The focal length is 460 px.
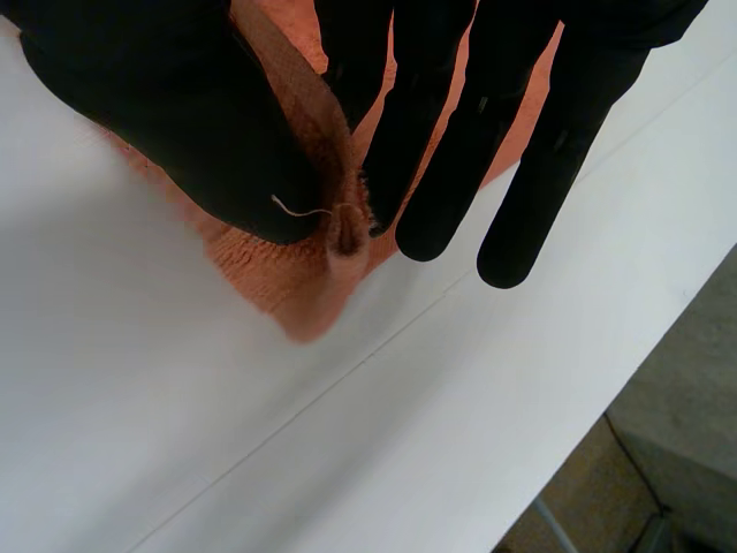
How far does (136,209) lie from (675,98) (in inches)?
15.01

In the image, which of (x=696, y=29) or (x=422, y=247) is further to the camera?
(x=696, y=29)

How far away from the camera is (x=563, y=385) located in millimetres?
269

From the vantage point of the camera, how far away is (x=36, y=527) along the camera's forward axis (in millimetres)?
163

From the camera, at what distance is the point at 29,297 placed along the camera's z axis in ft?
0.533

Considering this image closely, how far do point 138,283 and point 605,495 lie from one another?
145.8 centimetres

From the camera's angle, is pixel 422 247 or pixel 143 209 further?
pixel 143 209

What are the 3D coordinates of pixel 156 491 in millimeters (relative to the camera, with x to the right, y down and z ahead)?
(-82, 86, 178)

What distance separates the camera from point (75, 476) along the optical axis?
16.7 cm

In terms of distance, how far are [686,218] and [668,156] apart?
0.049m

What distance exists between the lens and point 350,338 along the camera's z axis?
21.4cm

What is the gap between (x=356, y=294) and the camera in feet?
0.707

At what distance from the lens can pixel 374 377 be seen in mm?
217

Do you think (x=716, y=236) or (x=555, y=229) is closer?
(x=555, y=229)

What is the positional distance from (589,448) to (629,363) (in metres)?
1.103

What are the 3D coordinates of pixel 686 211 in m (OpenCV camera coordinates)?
(0.241, -0.046, 0.337)

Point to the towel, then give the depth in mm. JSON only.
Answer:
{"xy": [288, 288], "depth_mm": 197}

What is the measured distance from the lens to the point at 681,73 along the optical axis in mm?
348
